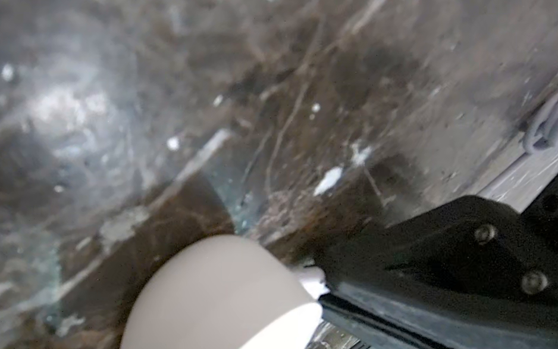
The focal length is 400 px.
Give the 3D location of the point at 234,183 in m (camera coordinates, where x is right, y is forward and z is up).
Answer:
(-0.010, 0.082, -0.002)

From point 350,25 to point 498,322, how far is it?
8.6 cm

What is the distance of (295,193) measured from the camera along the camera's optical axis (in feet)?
0.344

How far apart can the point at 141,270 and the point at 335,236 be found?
0.084 metres

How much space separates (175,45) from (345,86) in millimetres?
47

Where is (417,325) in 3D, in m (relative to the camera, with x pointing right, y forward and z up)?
(0.037, 0.120, -0.040)

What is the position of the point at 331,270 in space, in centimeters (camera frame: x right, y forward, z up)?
(1.4, 12.0, -2.6)

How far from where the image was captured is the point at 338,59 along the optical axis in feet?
0.277

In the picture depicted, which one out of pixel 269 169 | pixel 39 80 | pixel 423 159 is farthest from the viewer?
pixel 423 159

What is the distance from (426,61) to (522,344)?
0.243 feet

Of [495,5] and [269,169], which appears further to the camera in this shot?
[495,5]

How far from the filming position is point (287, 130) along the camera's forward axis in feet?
0.280

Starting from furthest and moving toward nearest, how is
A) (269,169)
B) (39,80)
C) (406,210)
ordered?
(406,210) > (269,169) > (39,80)

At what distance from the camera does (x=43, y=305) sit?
6.0 cm

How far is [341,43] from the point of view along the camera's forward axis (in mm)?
83

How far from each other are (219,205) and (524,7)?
0.360 ft

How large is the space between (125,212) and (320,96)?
4.5 centimetres

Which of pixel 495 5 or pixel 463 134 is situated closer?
pixel 495 5

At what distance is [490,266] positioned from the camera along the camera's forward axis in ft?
0.491

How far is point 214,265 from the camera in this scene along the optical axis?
0.076m

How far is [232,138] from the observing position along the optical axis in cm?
7.4

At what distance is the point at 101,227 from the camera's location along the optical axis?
61 millimetres

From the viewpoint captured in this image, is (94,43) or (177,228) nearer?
(94,43)
